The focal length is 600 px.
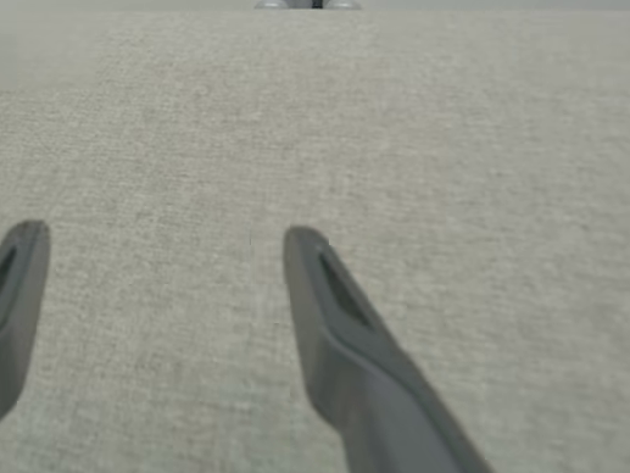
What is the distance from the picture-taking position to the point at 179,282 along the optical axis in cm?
16.4

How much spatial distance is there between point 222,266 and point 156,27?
188mm

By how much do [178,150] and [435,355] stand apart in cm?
11.1

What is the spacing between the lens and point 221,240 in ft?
0.581

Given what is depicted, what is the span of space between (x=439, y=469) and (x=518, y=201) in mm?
136

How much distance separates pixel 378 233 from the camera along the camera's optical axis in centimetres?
18.3

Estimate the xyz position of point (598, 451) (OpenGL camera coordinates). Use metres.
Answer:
(0.057, -0.044, -0.140)

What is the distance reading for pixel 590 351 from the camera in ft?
0.518

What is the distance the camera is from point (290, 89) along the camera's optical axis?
0.245 m

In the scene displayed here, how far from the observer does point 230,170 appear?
20.2cm

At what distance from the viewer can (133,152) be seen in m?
0.207

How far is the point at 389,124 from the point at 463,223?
0.181ft

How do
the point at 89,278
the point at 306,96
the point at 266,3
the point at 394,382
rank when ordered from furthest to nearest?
the point at 266,3
the point at 306,96
the point at 89,278
the point at 394,382

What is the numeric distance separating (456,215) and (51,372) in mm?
124

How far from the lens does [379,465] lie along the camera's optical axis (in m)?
0.075

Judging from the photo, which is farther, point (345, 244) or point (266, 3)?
point (266, 3)

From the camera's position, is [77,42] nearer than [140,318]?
No

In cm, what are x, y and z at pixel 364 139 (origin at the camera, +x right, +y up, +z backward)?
(1.7, 3.4, -21.7)

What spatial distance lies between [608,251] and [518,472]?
0.245 feet

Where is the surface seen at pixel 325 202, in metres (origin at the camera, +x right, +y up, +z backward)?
(0.003, 0.011, -0.192)

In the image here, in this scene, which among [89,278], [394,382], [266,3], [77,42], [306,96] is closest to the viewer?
[394,382]

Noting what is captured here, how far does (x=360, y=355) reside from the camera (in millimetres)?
84

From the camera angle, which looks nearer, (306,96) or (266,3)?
(306,96)
